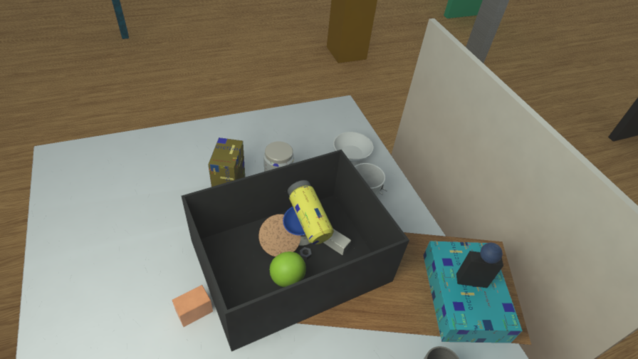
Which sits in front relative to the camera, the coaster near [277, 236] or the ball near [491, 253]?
the ball
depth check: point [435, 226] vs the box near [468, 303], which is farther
point [435, 226]
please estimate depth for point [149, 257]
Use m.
approximately 1.029 metres
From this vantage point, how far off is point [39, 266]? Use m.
approximately 0.989 metres
